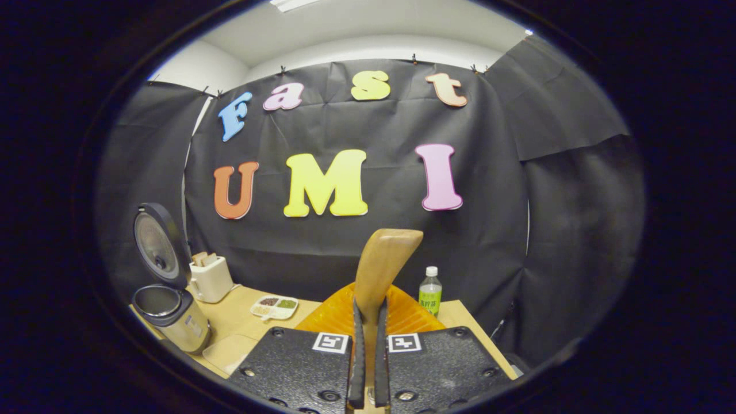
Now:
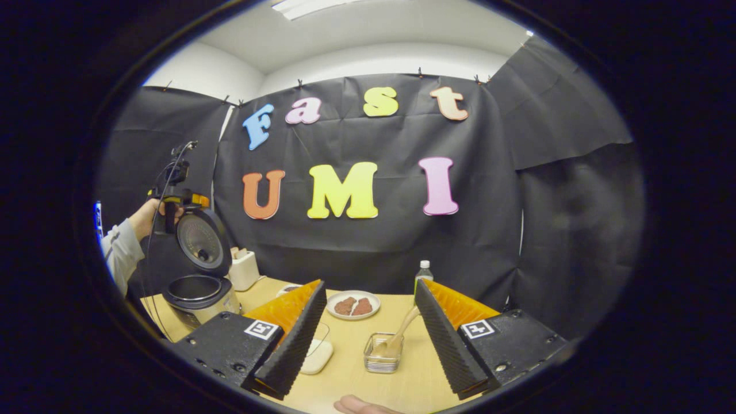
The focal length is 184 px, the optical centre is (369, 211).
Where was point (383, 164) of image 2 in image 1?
[373, 152]
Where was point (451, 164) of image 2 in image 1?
[452, 152]
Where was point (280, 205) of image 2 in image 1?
[253, 202]
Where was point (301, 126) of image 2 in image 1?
[280, 112]
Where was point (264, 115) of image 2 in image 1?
[241, 103]
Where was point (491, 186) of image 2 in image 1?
[496, 177]
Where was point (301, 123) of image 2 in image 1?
[280, 110]
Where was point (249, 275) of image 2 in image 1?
[219, 284]
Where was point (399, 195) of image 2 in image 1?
[392, 188]
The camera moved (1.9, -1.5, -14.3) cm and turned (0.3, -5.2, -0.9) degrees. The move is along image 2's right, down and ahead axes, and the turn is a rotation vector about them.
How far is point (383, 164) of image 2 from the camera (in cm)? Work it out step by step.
Match in image 1: (373, 152)
Lens distortion: too large to triangulate
Estimated depth ~ 87.1 cm
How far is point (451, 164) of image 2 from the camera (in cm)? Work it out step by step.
Match in image 1: (452, 152)
Lens distortion: too large to triangulate
Estimated depth ~ 78.2 cm
